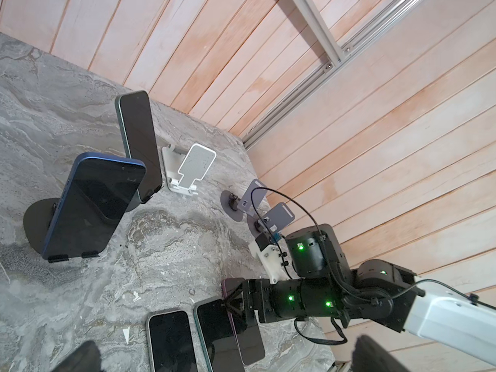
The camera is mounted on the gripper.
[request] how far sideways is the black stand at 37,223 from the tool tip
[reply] left by 23.6 centimetres
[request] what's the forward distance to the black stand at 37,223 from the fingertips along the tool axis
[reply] 22.5 centimetres
